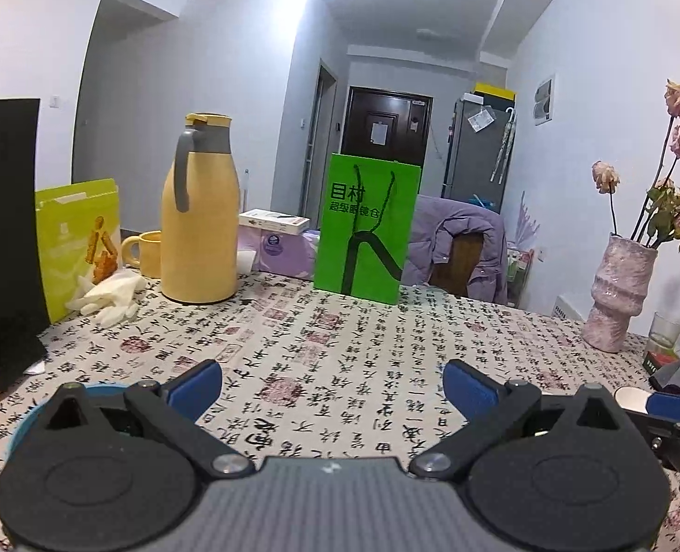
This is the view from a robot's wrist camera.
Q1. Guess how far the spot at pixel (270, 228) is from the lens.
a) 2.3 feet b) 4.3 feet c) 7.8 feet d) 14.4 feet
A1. a

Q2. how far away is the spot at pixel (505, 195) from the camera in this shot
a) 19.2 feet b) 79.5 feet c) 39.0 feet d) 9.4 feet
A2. d

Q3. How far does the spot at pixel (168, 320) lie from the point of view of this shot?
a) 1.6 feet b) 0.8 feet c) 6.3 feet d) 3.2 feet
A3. a

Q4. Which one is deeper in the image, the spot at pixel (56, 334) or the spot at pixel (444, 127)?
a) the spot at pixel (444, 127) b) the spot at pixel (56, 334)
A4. a

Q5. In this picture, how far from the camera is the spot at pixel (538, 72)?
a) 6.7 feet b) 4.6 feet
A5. a

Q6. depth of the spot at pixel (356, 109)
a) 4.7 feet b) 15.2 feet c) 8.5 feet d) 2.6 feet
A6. b

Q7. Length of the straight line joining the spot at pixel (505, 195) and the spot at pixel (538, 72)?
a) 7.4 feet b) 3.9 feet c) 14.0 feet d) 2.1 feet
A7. b

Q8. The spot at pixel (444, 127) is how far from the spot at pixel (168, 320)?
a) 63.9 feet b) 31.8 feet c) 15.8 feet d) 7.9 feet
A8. c

